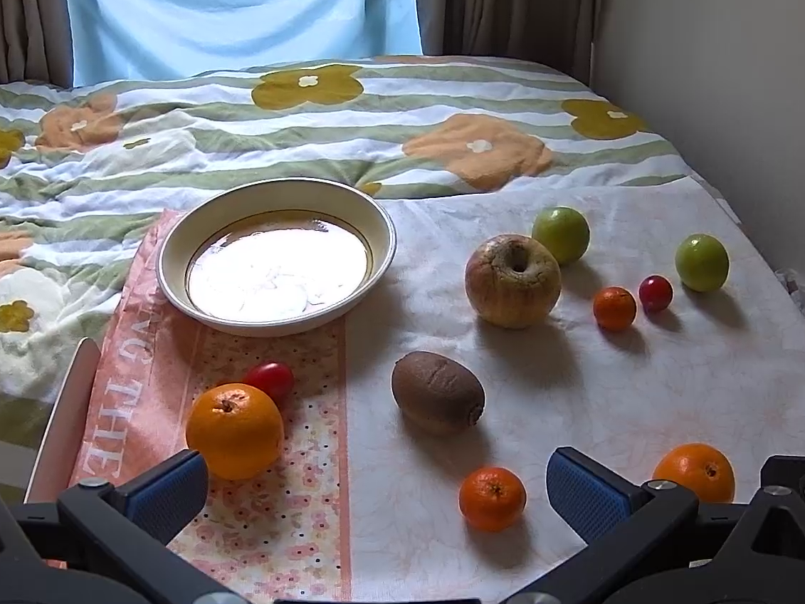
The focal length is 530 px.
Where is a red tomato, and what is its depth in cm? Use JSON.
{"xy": [270, 377], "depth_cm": 34.5}
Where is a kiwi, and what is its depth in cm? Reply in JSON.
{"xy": [438, 392], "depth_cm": 32.5}
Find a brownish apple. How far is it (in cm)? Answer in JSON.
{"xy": [513, 280], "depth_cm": 36.6}
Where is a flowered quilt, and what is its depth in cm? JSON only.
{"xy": [246, 137], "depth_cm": 101.0}
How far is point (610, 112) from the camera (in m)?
1.10
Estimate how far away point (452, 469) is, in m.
0.32
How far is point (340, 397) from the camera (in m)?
0.36
